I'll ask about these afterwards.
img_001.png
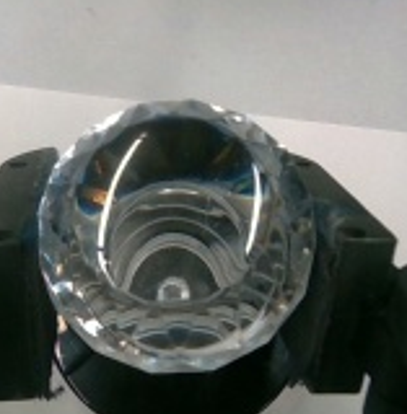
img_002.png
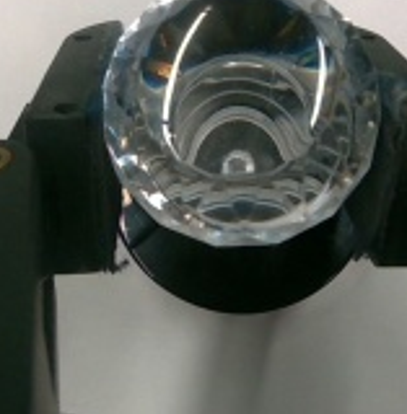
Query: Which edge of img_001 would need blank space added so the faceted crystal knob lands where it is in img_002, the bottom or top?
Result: bottom
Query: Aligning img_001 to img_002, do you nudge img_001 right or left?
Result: right
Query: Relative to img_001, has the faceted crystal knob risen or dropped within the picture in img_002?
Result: risen
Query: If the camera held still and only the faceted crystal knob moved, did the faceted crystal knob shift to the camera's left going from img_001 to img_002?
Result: no
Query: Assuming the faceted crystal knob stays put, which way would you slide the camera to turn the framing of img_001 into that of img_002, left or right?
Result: left
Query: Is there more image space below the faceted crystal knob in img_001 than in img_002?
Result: no
